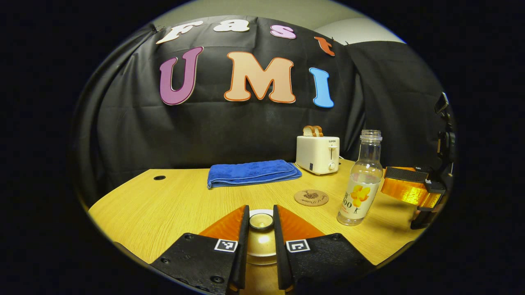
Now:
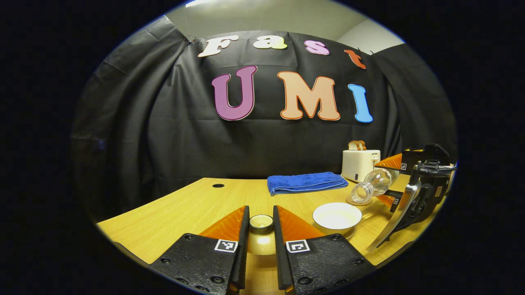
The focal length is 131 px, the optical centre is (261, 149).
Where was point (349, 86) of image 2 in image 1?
[310, 69]
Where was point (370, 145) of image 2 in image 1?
[328, 132]
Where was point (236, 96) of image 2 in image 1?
[179, 79]
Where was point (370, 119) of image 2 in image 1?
[330, 104]
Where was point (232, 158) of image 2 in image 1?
[174, 146]
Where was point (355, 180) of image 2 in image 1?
[310, 170]
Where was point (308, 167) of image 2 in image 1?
[256, 154]
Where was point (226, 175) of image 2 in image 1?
[171, 166]
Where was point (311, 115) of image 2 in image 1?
[260, 97]
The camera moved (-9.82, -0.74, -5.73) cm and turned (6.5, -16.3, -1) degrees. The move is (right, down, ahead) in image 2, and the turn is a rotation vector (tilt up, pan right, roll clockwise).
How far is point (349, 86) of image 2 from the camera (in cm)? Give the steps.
In image 1: (310, 69)
Lens distortion: too large to triangulate
Depth by eye ≈ 62.5 cm
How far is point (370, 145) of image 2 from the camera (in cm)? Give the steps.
In image 1: (328, 132)
Lens distortion: too large to triangulate
Depth by eye ≈ 63.2 cm
